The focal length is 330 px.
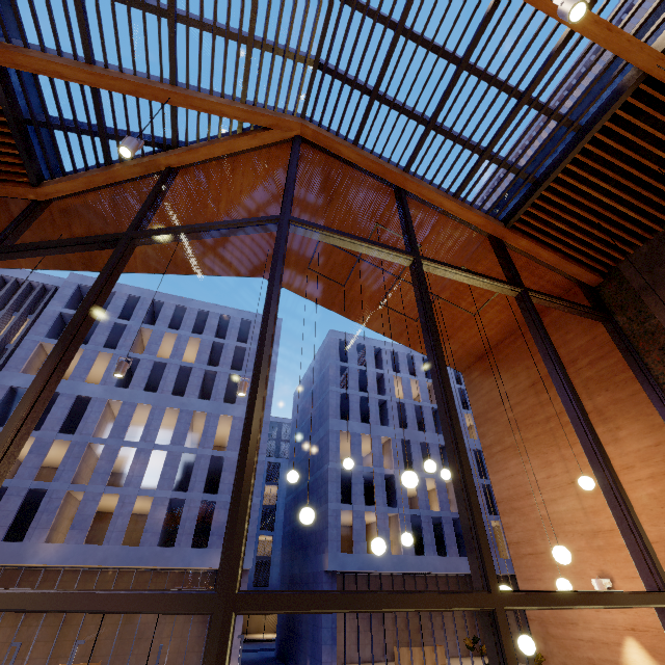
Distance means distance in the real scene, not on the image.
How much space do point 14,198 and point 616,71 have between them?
959cm

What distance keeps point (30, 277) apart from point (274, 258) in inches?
1413

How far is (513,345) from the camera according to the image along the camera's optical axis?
315 inches

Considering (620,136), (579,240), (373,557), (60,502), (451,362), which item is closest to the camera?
(620,136)

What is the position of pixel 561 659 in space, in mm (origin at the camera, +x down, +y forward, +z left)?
(5544, 5641, -3887)

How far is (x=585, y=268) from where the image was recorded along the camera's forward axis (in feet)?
20.7

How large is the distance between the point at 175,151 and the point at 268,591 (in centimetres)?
642

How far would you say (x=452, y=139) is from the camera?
561cm

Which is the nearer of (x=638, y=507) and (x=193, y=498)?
(x=638, y=507)

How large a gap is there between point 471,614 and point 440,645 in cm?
606

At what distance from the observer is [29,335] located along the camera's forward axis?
992 inches

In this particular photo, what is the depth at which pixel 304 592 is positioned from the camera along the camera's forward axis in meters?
2.17

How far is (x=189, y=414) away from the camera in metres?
25.8

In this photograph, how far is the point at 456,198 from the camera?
6160mm

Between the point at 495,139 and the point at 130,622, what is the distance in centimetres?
3470

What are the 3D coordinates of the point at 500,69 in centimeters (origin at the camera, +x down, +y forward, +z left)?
(-377, 476, -240)

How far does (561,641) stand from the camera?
5.70m

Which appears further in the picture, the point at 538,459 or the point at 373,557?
the point at 373,557

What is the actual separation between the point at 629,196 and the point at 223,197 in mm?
7214

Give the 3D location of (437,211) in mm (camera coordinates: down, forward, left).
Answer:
(-2361, 6484, -2057)

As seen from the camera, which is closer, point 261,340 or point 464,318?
point 261,340

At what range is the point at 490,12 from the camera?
173 inches

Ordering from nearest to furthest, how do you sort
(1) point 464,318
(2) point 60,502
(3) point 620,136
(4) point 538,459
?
(3) point 620,136, (4) point 538,459, (1) point 464,318, (2) point 60,502
